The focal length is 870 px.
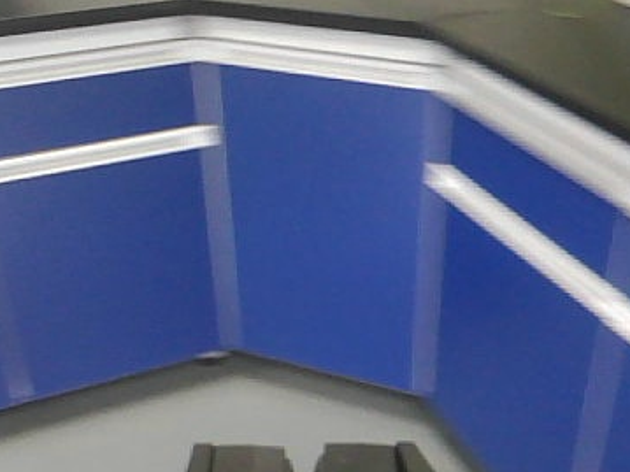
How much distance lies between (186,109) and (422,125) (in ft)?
1.237

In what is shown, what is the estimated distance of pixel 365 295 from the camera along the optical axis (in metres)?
1.421

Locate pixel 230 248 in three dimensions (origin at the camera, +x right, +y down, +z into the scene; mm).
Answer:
(-146, 22, 1496)

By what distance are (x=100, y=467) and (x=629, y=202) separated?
0.980 m

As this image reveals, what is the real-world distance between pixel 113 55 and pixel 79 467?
0.695 metres

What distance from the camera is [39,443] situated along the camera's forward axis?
151.3cm

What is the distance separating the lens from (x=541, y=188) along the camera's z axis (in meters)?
1.060

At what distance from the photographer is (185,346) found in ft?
5.233

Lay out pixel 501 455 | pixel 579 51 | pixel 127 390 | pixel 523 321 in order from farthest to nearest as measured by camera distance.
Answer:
pixel 127 390 → pixel 501 455 → pixel 523 321 → pixel 579 51

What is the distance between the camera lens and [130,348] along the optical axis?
154.4 cm

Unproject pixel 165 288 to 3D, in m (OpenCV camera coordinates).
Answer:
(-0.263, 0.094, 1.516)

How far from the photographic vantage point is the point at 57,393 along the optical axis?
1526 millimetres

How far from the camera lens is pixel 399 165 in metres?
1.286

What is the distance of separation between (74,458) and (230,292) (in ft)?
1.296

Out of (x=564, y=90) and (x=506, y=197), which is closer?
(x=564, y=90)

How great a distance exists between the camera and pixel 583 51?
1.061 m

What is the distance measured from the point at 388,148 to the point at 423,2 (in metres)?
0.208

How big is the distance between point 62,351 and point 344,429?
513mm

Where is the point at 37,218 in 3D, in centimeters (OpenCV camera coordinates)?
(-43.6, -2.7, 135.8)

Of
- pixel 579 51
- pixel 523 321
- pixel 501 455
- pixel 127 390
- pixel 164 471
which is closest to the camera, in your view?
pixel 579 51

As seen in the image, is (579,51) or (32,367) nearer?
(579,51)

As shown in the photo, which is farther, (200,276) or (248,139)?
(200,276)

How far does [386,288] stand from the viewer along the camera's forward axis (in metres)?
1.396
